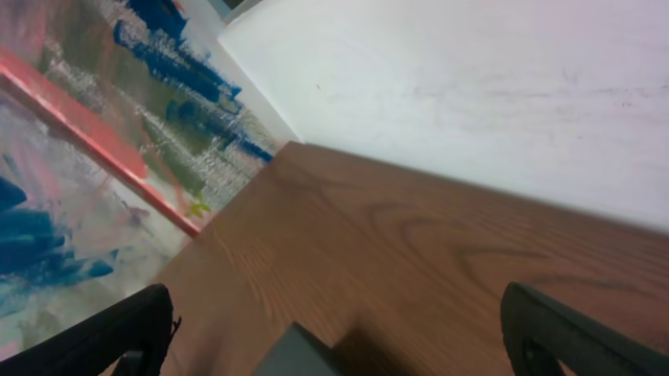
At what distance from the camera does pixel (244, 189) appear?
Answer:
1015mm.
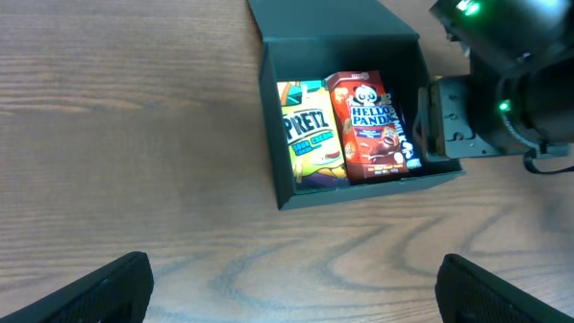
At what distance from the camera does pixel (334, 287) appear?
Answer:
353mm.
